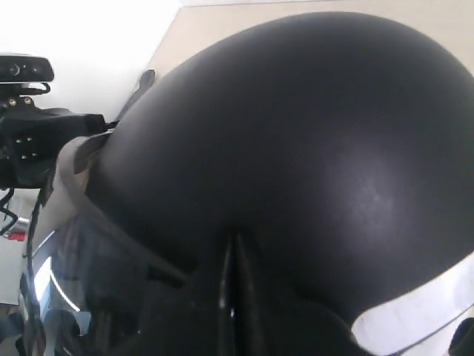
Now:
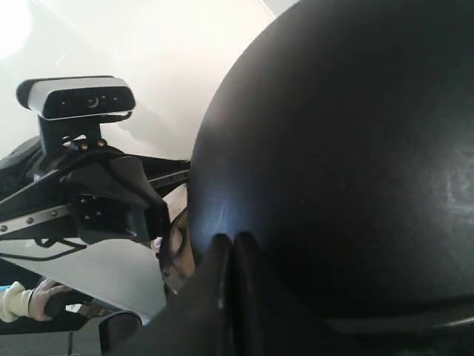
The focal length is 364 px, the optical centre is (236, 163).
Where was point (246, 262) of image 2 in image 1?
on the gripper
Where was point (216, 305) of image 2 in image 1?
on the gripper
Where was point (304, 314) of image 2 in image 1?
on the gripper
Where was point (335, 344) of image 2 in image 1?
on the gripper
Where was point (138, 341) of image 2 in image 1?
on the gripper
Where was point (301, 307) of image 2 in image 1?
on the gripper
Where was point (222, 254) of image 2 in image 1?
on the gripper
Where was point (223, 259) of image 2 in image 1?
on the gripper
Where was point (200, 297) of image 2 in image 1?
on the gripper
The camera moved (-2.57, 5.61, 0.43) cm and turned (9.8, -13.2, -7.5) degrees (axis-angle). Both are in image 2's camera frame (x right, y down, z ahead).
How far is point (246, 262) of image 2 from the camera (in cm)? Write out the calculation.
In image 1: it moves with the camera, so can't triangulate
Estimated depth ≈ 9.6 cm
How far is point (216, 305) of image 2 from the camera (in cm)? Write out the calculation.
In image 1: it moves with the camera, so can't triangulate
Estimated depth ≈ 7.6 cm
